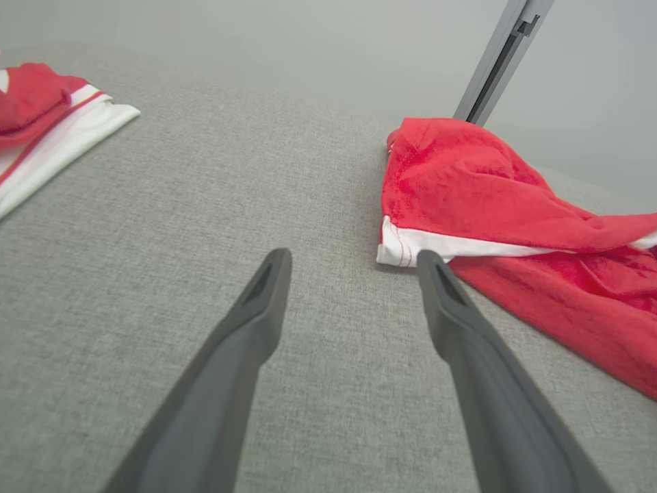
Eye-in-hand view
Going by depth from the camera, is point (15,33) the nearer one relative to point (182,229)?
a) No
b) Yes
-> a)
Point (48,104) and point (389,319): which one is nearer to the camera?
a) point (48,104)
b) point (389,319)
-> b)
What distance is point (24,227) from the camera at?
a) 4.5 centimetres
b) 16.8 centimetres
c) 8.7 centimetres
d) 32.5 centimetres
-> b)
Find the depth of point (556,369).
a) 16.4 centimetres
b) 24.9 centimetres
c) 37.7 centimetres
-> a)
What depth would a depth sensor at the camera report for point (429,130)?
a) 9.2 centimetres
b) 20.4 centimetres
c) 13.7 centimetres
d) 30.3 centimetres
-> b)
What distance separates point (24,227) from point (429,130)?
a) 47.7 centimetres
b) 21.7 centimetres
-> b)
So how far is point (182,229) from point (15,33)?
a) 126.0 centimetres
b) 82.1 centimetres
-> b)
